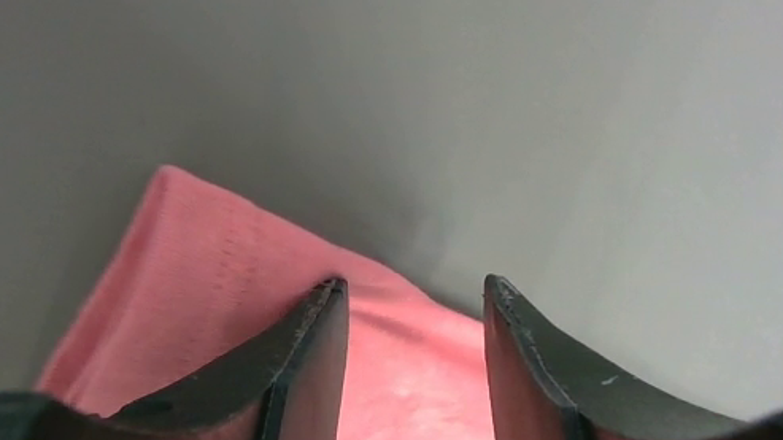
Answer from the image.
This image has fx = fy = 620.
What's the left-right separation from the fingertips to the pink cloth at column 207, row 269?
Left 0.043 m.
